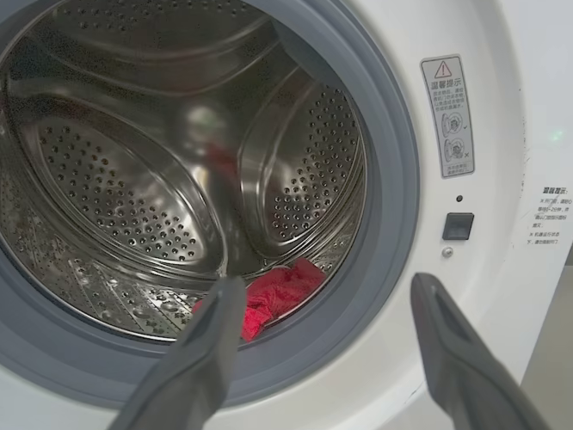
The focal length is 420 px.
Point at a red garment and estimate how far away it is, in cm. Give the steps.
Position in the image: (286, 285)
Opposite edges: (261, 276), (287, 311)
Apparent size = sqrt((287 - 261)**2 + (311 - 276)**2) = 44 px
Real size ~ 4.4 cm
Distance from the camera = focal length * real size / apparent size = 420 * 4.4 / 44 = 42.0 cm
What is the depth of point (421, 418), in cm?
39.1
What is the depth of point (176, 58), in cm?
55.5
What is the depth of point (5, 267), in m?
0.331
